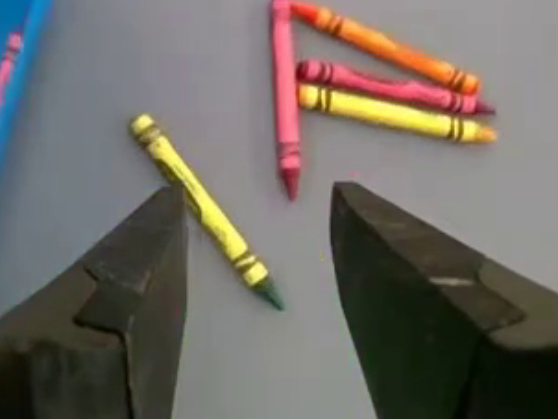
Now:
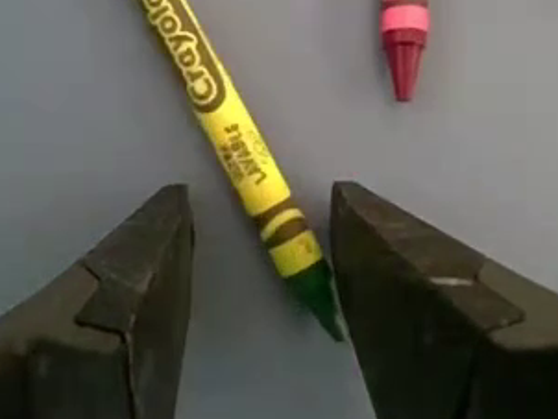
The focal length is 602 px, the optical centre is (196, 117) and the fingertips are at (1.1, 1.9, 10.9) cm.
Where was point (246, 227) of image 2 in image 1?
[227, 264]
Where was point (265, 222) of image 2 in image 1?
[237, 261]
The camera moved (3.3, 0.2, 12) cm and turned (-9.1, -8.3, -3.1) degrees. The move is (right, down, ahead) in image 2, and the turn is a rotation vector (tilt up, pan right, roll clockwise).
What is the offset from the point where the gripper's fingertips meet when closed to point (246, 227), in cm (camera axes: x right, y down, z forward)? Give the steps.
Match in image 1: (227, 264)
Lens distortion: small
Without the rotation = (227, 264) rotated by (9.1, 8.3, 3.1) degrees = (308, 171)
Parallax in x = 308 - 246 = 62 px
Pixels from centre = 308 - 196 = 112 px
Depth = (focal length * move right - pixels from centre * move ahead) / parallax = (602 * 3.3 - 112 * 12) / 62 = (1986.6 - 1344) / 62 = 642.6 / 62 = 10.4 cm
Right of the camera = (x - centre x) * depth / focal length = (246 - 196) * 10.4 / 602 = 0.9 cm
Down from the camera = (y - centre y) * depth / focal length = (227 - 117) * 10.4 / 602 = 1.9 cm
From the fingertips = (right, down, depth) - fingertips = (0.9, 1.9, 10.4) - (1.1, 1.9, 10.9) = (-0.2, 0.0, -0.5) cm
Would the fingertips close on that exact spot? yes
